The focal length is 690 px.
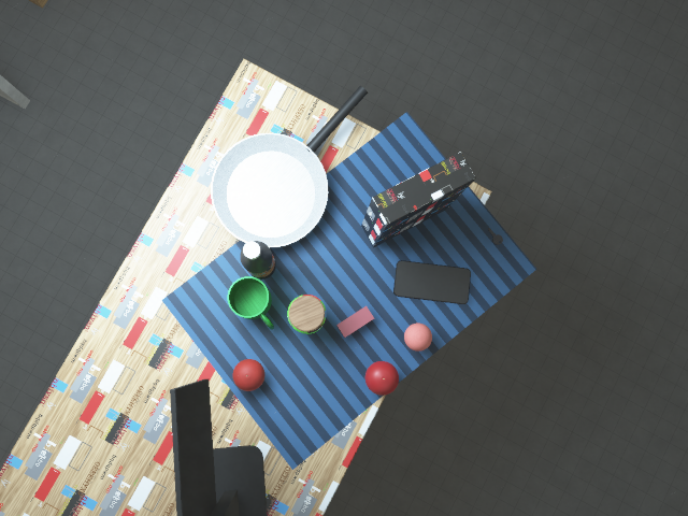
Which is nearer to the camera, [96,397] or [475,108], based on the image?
[96,397]

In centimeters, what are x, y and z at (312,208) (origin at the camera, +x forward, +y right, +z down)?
(145.7, -6.7, -10.5)

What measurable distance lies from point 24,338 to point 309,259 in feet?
3.893

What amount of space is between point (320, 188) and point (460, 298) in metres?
0.370

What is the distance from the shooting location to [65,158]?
222.8cm

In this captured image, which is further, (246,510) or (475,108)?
(475,108)

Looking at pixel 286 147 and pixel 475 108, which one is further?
pixel 475 108

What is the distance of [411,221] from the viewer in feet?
4.394

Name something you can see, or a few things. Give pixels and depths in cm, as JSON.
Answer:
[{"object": "box", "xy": [416, 199], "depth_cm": 118.3}, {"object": "bottle", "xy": [258, 259], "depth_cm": 125.1}, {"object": "mug", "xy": [251, 299], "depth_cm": 142.8}, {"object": "ball", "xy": [418, 337], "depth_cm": 138.0}]

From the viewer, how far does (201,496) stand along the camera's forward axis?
112.1 centimetres

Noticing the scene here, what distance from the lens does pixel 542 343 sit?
7.280ft

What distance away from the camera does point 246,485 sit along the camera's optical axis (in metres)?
1.376

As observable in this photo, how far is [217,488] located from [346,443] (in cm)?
27.1

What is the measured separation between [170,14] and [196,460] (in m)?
1.690

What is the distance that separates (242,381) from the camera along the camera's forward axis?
135.5 centimetres

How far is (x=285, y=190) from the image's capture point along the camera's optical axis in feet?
4.789

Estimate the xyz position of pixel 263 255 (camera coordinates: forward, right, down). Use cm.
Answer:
(127.1, -14.7, -0.5)

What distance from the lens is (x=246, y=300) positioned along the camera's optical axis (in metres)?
1.427
